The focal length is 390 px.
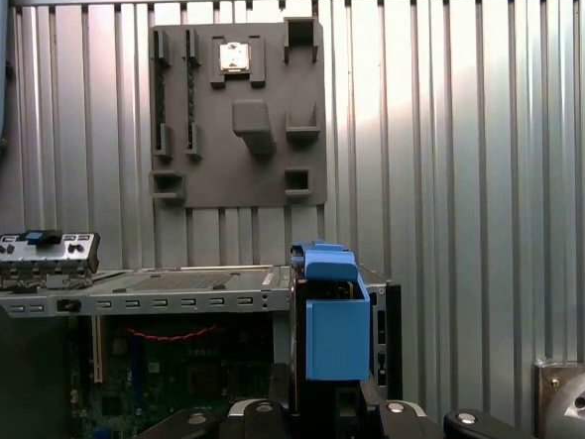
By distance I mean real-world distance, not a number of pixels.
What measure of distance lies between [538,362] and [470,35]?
0.412 m

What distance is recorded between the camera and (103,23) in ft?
1.589

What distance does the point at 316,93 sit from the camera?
1.558 ft

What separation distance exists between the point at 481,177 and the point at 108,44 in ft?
1.588

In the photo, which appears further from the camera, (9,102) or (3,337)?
(9,102)

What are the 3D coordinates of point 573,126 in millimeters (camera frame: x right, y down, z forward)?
(347, -115, 474)

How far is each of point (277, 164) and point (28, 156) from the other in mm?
306

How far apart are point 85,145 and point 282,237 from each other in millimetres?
265

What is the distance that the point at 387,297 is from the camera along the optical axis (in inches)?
12.01

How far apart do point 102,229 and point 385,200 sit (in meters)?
0.348

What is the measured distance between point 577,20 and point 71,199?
66.1 centimetres

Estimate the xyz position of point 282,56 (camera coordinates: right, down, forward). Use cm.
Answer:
(-1.2, -19.4, 47.2)

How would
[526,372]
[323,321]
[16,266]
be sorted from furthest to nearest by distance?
[526,372], [16,266], [323,321]

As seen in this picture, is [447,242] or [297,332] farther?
[447,242]

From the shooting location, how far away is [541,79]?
0.476 meters

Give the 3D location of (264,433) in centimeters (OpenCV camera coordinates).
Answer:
(-0.7, 5.3, 9.6)

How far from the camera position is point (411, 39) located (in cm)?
48.1

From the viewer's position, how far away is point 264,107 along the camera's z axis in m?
0.334

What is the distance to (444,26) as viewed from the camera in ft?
1.574

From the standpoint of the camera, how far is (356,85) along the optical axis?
0.480m

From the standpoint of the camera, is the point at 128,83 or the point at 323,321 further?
the point at 128,83

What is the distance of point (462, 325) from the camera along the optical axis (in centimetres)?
47.2

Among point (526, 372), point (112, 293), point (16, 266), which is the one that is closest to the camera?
point (112, 293)
